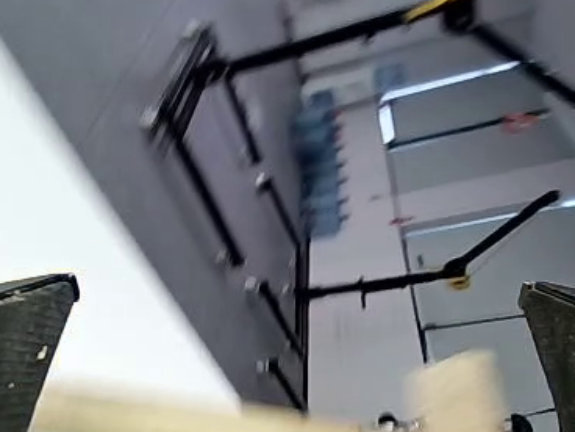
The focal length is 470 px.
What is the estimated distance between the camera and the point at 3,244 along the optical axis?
0.27 m

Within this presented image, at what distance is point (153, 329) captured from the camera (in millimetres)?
382

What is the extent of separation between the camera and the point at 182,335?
1.393ft

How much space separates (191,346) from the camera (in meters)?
0.44

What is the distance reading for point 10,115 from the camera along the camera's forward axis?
287mm

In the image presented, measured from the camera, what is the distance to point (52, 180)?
0.31 metres

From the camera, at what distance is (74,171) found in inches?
13.01

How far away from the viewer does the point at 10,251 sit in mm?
270
